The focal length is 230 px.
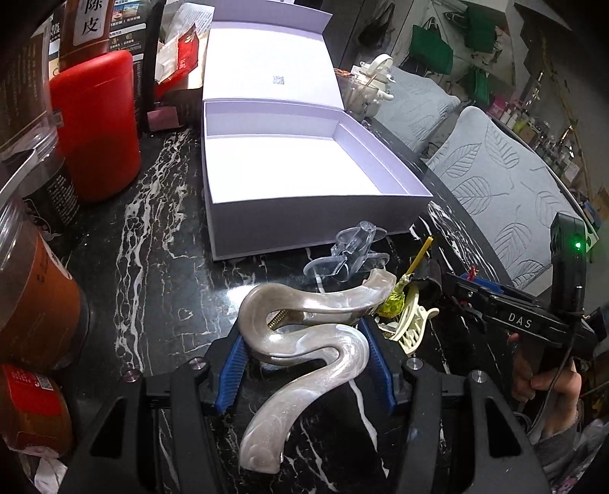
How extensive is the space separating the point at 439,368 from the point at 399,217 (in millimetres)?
155

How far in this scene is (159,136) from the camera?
269 mm

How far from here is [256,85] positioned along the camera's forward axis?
26.6 centimetres

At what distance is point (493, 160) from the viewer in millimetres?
386

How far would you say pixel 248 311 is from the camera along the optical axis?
0.311 ft

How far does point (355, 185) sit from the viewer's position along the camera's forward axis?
0.291 m

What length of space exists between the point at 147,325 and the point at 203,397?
10.3 centimetres

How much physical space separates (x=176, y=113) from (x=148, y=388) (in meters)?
0.354

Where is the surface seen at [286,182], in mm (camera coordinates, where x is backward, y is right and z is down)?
(-255, -18, -84)

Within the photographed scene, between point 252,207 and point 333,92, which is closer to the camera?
point 252,207

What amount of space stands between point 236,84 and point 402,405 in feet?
1.226

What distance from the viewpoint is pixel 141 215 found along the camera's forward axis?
184mm

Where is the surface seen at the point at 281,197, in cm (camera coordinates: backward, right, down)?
(-15.2, -1.5, -4.0)

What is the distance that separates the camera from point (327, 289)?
0.617 feet

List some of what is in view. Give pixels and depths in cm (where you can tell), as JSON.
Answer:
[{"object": "green-yellow pick", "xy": [396, 300], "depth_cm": 16.6}, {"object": "red canister", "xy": [95, 125]}, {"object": "pearl S-shaped hair clip", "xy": [308, 342], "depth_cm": 9.7}, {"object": "clear plastic clip", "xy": [350, 255]}, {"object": "open lavender box", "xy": [305, 171], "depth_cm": 27.8}]

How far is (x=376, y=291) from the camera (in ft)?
0.384

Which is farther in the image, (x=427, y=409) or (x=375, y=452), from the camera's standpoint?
(x=375, y=452)

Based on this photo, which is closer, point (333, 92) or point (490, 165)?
point (333, 92)
